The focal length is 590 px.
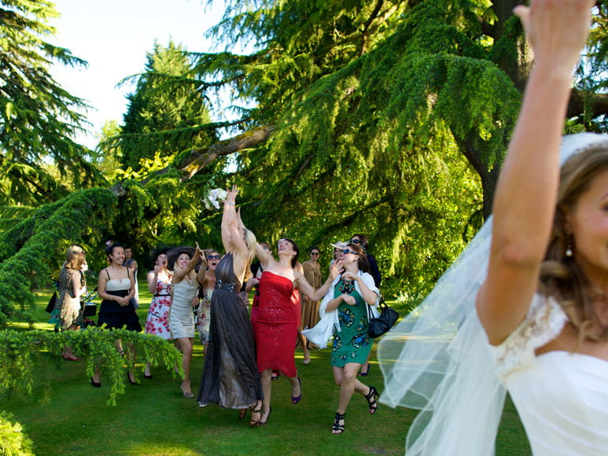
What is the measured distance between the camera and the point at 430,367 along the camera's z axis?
89.3 inches

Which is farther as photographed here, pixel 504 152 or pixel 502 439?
pixel 502 439

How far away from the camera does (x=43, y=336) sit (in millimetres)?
4268

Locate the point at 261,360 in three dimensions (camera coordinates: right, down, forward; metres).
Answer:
(-0.52, 1.62, 7.28)

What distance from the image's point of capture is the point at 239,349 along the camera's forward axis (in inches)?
281

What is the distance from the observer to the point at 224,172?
10893mm

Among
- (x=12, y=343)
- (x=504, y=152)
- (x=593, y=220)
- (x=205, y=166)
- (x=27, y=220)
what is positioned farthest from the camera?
(x=205, y=166)

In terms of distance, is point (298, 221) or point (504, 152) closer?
point (504, 152)

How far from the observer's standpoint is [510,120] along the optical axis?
5272 mm

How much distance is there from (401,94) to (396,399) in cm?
371

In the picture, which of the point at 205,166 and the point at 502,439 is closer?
the point at 502,439

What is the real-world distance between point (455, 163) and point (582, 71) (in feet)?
26.3

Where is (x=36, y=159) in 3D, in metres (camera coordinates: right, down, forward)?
(-8.27, -2.13, 18.46)

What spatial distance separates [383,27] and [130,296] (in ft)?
19.9

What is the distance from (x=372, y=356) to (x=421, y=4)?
704 cm

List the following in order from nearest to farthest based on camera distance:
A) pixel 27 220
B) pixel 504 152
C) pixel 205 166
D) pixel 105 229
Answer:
pixel 504 152 → pixel 27 220 → pixel 105 229 → pixel 205 166

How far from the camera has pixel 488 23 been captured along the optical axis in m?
8.68

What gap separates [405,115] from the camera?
5.43 metres

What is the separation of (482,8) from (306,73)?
3894mm

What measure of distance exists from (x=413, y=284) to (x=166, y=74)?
289 inches

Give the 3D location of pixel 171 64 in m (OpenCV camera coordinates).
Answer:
(-10.74, -13.19, 48.19)

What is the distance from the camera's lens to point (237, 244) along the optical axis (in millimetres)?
7171

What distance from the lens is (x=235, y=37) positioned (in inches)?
443
